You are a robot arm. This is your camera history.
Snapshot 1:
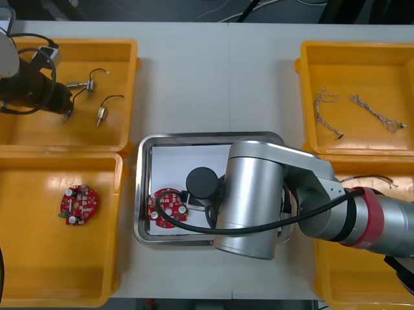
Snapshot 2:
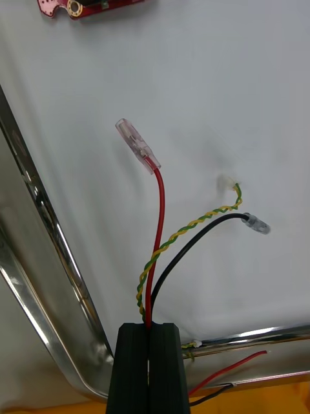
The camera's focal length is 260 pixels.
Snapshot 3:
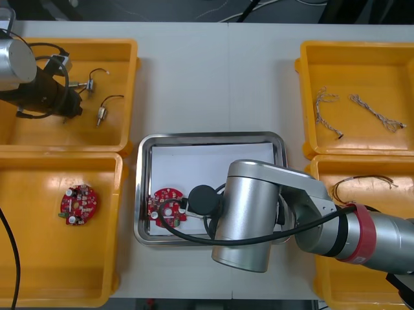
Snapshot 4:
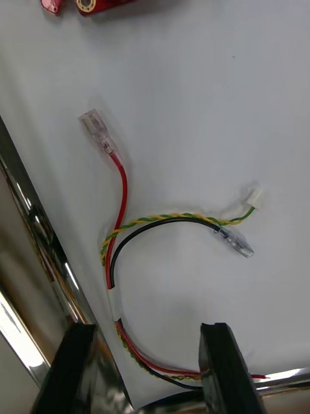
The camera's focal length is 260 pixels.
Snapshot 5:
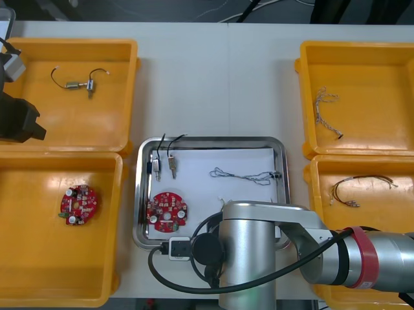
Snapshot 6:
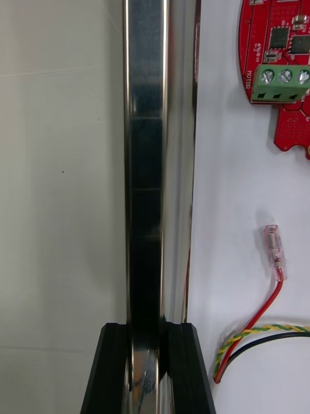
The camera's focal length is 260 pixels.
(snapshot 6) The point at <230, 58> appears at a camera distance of 8.9 cm.
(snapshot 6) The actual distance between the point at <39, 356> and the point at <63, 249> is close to 6.5 cm.
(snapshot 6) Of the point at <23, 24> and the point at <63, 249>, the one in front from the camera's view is the point at <23, 24>.
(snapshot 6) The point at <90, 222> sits 10.8 cm from the camera.
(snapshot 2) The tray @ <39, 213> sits 13.7 cm from the camera.
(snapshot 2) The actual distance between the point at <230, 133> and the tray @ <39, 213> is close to 10.8 cm.
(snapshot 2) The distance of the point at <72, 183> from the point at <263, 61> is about 10.8 cm.
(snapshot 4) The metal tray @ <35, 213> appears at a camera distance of 10.8 cm.
